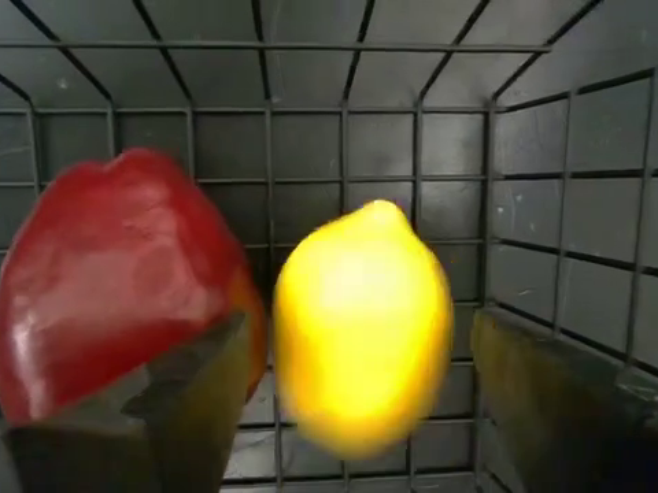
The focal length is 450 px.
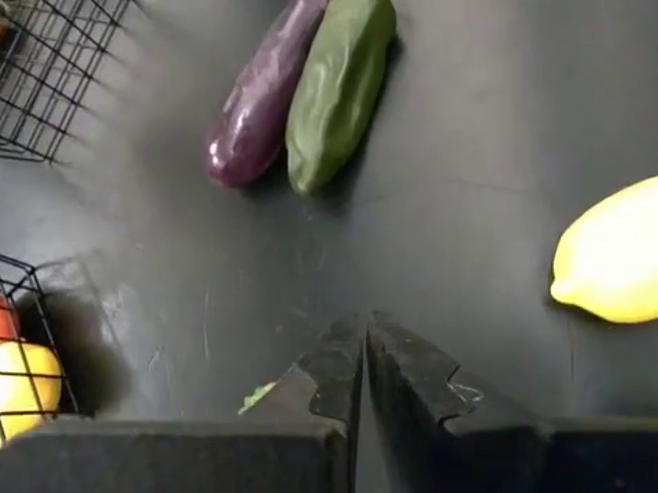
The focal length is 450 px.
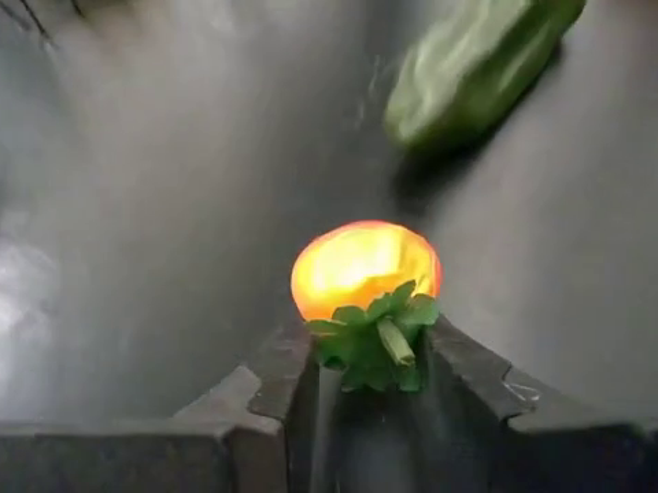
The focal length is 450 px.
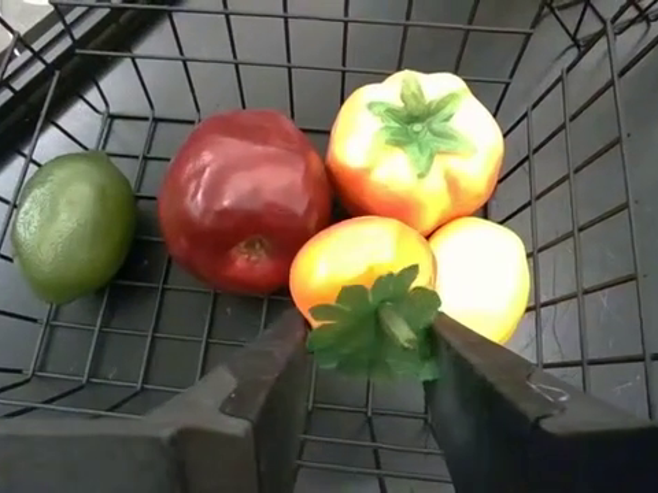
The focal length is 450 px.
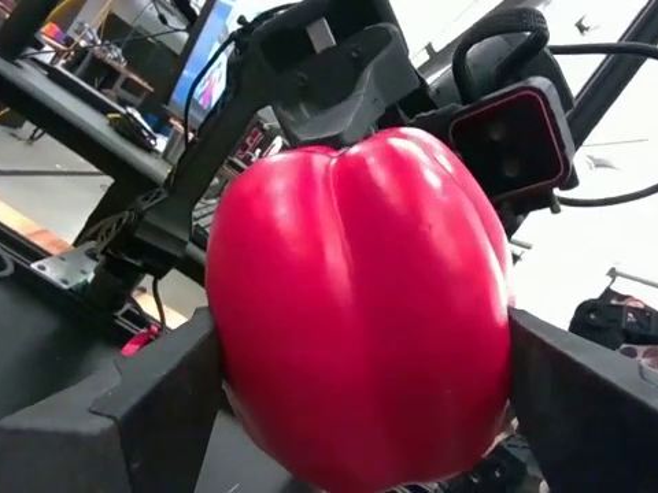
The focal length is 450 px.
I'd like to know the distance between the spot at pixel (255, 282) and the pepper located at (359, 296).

Around 2.1 centimeters.

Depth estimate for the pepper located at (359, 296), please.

Around 8.8 centimeters.

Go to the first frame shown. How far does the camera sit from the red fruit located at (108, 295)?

Around 10.2 centimeters.

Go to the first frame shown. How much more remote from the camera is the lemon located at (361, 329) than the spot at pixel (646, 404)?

Around 4.6 centimeters.

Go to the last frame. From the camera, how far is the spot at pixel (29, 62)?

Around 91.3 centimeters.

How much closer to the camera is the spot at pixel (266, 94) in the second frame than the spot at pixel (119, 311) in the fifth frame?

31.0 centimeters.

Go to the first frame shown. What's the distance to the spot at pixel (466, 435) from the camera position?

Around 19.3 centimeters.

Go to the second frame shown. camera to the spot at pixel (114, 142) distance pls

Around 34.0 centimeters.

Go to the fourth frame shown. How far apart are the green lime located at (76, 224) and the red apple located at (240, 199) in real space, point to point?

Around 8.2 centimeters.

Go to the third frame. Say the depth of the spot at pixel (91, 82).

Around 23.3 centimeters.

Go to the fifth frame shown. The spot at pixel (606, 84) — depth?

Around 52.3 centimeters.

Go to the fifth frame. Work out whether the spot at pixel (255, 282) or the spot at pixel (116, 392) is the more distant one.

The spot at pixel (255, 282).

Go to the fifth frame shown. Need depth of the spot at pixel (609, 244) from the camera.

Around 337.3 centimeters.

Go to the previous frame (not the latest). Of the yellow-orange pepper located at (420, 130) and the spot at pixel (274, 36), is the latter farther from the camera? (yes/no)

Yes.

